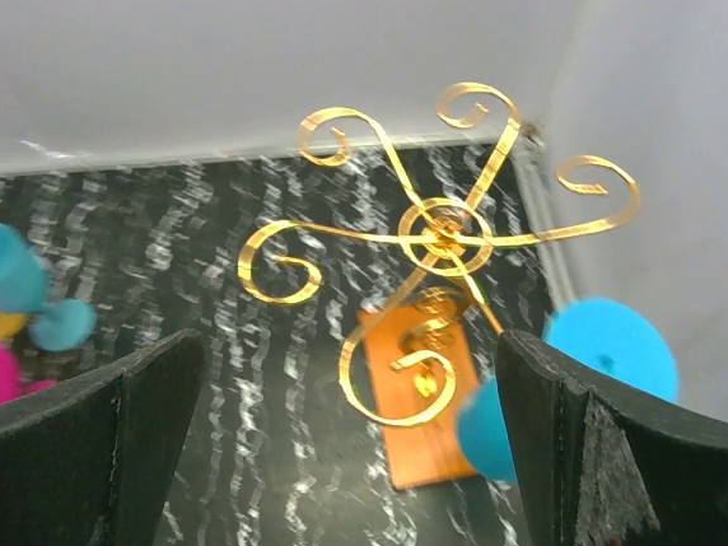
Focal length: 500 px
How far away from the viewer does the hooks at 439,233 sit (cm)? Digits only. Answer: 31.1
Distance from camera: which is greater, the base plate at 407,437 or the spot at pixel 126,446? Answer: base plate at 407,437
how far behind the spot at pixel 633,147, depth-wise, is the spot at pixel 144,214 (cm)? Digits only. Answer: 23.2
